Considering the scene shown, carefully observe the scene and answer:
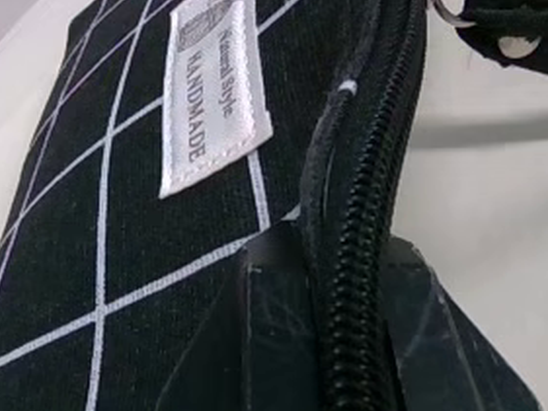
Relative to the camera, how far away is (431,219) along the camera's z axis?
142 mm

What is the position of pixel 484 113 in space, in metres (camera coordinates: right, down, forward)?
(0.042, -0.018, 0.156)

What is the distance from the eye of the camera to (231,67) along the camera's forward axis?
0.154m

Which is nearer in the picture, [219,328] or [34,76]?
[219,328]

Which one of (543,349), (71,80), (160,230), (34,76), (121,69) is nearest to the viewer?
(543,349)

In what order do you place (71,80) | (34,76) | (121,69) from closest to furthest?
(121,69) → (71,80) → (34,76)

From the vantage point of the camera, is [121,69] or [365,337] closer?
[365,337]

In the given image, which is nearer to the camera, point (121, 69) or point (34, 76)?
point (121, 69)

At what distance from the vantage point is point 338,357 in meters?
0.069

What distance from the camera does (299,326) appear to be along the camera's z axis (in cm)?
7.3

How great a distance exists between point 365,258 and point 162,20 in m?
0.138

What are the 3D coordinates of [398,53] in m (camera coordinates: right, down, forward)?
(0.018, -0.022, 0.114)

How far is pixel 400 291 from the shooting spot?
3.06 inches

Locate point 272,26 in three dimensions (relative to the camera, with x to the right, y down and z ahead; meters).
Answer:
(-0.001, -0.035, 0.152)

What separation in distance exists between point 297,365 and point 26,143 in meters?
0.191

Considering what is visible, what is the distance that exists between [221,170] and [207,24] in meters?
0.051

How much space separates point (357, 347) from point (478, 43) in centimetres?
7.4

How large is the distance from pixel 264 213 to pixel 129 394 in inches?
1.39

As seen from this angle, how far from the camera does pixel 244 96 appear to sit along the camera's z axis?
145 mm

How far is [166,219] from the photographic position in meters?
0.139

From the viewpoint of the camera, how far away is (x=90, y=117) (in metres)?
0.195

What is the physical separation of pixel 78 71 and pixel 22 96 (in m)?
0.044

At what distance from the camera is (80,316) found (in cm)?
14.1
